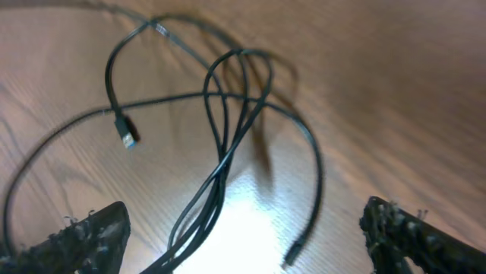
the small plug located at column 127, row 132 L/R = left
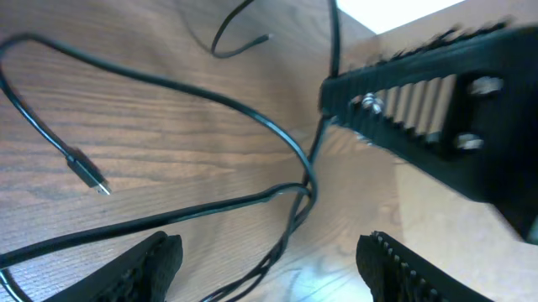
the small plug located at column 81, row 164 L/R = left
